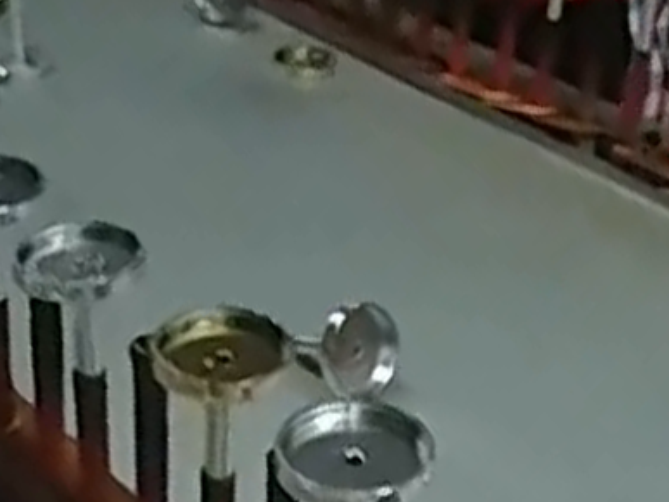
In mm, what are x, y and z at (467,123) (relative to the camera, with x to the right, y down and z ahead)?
(132, -126, 1367)

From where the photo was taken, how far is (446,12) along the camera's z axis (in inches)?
55.50

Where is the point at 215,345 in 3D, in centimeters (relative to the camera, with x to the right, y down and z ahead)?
(-5.7, 4.5, 66.3)

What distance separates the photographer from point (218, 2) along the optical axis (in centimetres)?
160.3

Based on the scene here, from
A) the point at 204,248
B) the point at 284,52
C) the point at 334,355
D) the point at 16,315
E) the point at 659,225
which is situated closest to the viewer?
the point at 16,315

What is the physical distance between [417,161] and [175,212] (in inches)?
9.37

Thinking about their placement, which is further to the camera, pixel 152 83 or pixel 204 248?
pixel 152 83

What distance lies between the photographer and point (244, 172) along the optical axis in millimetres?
1397

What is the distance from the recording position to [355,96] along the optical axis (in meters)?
1.47

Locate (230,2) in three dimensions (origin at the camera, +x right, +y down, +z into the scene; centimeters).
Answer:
(-12.0, -28.8, 161.8)

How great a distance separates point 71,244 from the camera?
733 millimetres

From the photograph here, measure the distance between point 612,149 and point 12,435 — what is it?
0.64 meters

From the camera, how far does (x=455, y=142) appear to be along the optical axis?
133.8 cm

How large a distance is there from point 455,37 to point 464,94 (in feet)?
0.19

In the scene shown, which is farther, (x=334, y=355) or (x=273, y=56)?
(x=273, y=56)

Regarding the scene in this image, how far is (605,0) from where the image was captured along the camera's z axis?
126.4 centimetres

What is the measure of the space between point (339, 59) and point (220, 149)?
18.5 centimetres

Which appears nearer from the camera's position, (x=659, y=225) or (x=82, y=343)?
(x=82, y=343)

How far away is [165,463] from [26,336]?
0.465 ft

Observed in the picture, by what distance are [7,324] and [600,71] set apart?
0.66m

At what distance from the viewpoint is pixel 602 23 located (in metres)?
1.27

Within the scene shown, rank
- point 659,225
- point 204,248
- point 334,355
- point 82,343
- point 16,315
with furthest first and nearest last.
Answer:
point 204,248
point 659,225
point 334,355
point 16,315
point 82,343

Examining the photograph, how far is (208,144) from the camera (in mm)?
1429
